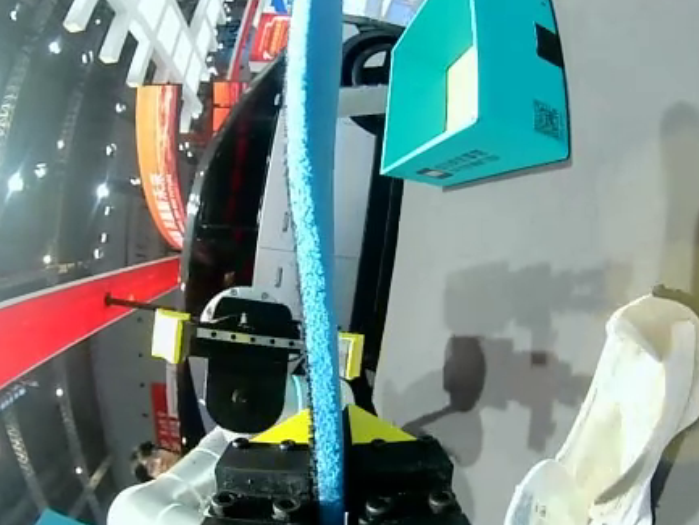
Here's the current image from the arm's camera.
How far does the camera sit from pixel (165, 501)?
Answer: 0.356 metres
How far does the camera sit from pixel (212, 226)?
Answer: 2.533 metres
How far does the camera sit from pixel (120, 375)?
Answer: 4.847 metres
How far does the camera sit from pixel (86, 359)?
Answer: 4.567 metres
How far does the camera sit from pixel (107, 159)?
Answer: 4.787 metres
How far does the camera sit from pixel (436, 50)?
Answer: 0.606 metres
